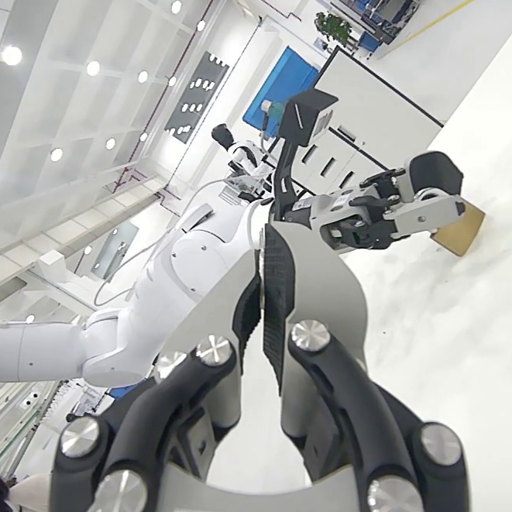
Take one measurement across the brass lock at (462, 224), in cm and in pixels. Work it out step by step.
Actual size ≈ 4.4 cm
Edge pixels: (445, 248), (476, 207)
Size in pixels = √((476 - 445)² + (248 - 207)²) = 51 px
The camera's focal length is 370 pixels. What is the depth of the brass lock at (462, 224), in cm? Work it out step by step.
Depth = focal length · actual size / size in pixels = 370 · 4.4 / 51 = 31.9 cm
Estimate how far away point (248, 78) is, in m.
6.45
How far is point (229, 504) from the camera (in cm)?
6.3
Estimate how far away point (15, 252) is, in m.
5.63
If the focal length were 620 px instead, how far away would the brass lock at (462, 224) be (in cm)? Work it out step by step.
Depth = focal length · actual size / size in pixels = 620 · 4.4 / 51 = 53.5 cm
